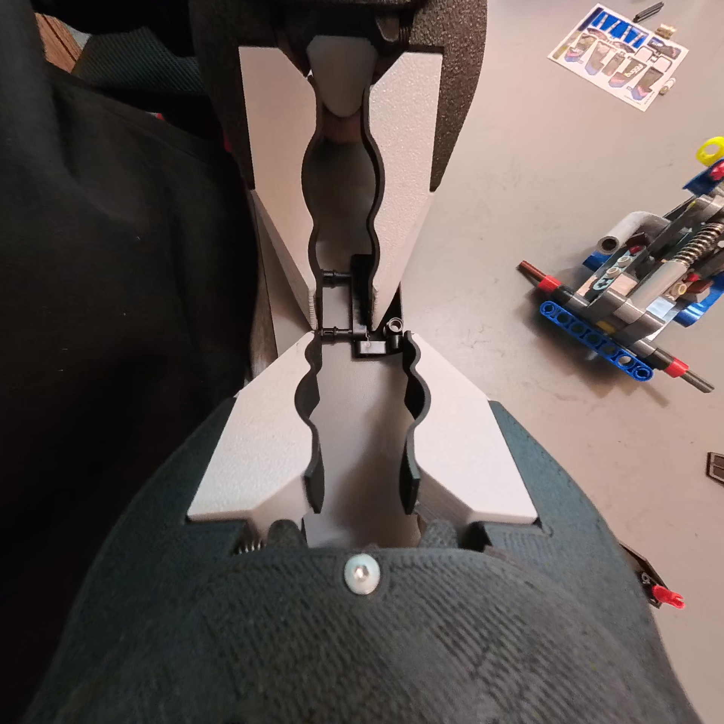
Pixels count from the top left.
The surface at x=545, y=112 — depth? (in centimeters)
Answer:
~20.7 cm
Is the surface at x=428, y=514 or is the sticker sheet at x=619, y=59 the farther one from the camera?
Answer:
the sticker sheet at x=619, y=59
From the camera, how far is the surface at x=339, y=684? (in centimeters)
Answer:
~3.9 cm
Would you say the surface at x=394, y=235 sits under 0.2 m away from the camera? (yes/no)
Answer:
yes
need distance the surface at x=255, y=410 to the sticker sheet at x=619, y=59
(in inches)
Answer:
~13.9 in
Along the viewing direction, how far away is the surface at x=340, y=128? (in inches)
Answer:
~5.9 in
